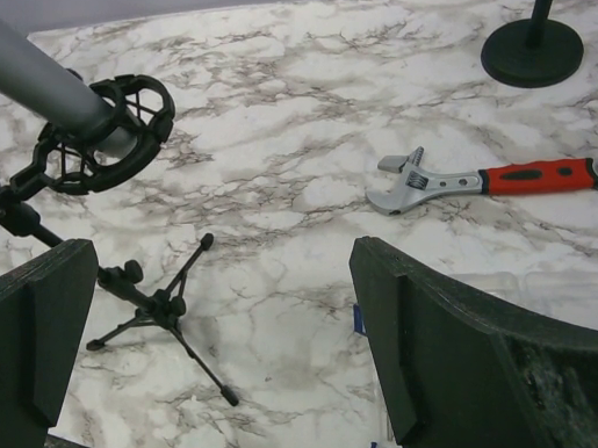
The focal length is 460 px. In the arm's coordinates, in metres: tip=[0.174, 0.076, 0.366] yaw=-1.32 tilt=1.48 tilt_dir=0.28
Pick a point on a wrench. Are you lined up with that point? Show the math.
Wrench: at (419, 186)
Spot straight below the gripper: (349, 411)
Gap right in the image ≈ 0.112 m
Gap up in the image ≈ 0.224 m
Image right, in the arm's axes = (cos(yaw), sin(yaw)) = (cos(-1.32), sin(-1.32)) = (0.248, -0.969)
Image up, in the arm's axes = (-sin(yaw), cos(yaw)) = (0.969, 0.248)
Move = gap right * image right + gap up * image up = 0.112 * (0.248, -0.969) + 0.224 * (0.969, 0.248) = (0.245, -0.053) m
New position = tip + move = (0.174, 0.076) + (0.245, -0.053) = (0.419, 0.023) m
Distance to move = sqrt(0.245^2 + (-0.053)^2) = 0.251 m
Lined up (within 0.02 m)? 0.251 >= 0.02, so no
